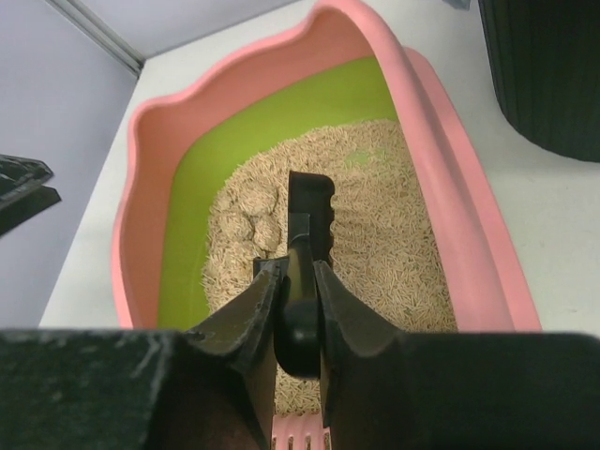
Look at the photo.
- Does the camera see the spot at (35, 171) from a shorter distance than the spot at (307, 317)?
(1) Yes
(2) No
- (2) No
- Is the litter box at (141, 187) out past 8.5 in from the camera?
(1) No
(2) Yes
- (2) Yes
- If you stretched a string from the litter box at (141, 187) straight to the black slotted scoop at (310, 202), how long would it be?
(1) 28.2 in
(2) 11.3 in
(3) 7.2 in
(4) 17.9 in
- (3) 7.2 in
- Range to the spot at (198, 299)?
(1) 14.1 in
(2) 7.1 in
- (1) 14.1 in
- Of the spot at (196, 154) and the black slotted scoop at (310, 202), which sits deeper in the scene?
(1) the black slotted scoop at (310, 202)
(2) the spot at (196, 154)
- (2) the spot at (196, 154)
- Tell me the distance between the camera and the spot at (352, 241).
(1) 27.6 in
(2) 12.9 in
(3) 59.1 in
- (2) 12.9 in
